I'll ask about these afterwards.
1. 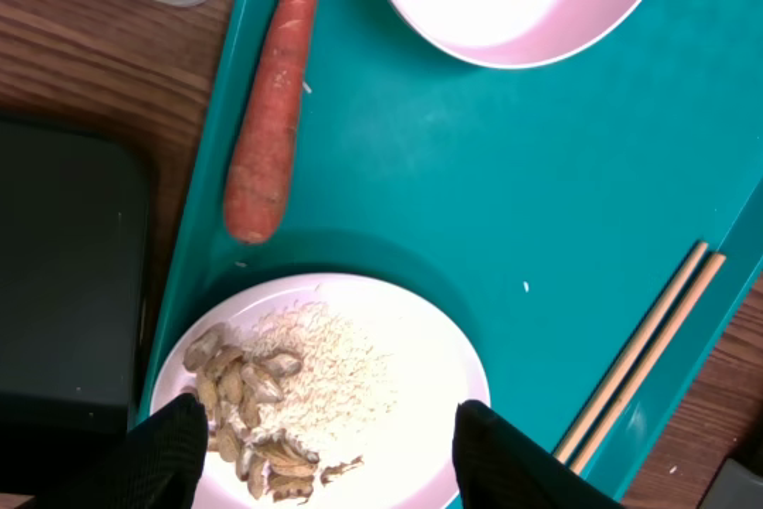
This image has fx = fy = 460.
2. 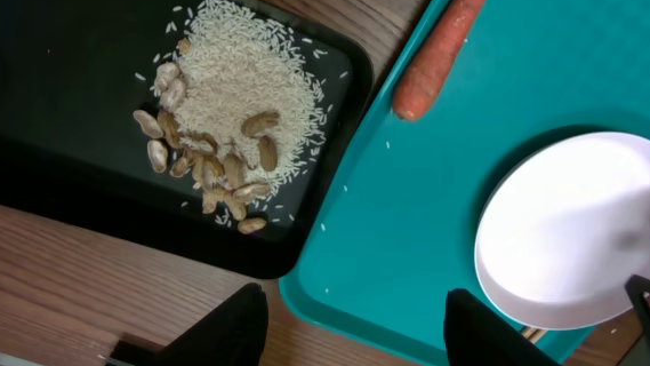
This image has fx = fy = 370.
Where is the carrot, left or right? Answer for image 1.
left

